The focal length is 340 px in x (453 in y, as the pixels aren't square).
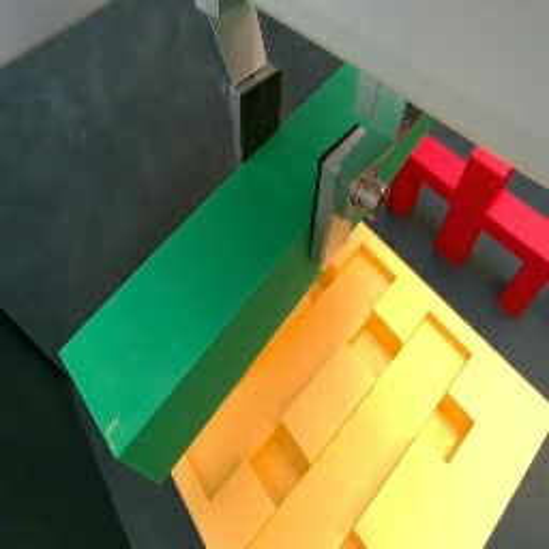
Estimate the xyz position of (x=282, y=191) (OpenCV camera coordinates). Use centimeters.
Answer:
(0.6, -2.5, 13.5)

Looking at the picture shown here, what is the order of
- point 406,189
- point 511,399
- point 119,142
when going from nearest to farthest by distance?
point 511,399, point 119,142, point 406,189

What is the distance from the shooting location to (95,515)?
0.26m

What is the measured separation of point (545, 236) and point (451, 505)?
0.619ft

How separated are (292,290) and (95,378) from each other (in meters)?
0.08

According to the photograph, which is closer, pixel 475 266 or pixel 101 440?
pixel 101 440

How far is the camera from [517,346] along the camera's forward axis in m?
0.31

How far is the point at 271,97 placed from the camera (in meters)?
0.14

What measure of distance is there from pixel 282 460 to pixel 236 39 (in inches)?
8.83

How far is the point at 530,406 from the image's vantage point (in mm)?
238

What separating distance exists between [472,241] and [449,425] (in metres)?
0.14

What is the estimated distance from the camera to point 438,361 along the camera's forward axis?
26.8 centimetres

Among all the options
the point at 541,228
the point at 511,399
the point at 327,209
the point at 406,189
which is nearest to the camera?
the point at 327,209

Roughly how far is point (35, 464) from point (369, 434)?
24.7 cm

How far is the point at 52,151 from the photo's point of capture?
0.31m

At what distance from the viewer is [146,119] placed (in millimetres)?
341

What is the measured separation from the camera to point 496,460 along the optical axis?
0.23 m

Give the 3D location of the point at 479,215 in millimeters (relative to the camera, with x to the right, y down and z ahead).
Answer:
(191, -42, 302)

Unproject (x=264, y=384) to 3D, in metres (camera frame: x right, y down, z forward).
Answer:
(-0.003, 0.066, 0.273)

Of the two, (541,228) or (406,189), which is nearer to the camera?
(541,228)

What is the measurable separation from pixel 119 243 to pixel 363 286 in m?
0.24

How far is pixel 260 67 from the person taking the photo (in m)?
0.13

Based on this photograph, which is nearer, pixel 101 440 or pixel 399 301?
pixel 399 301
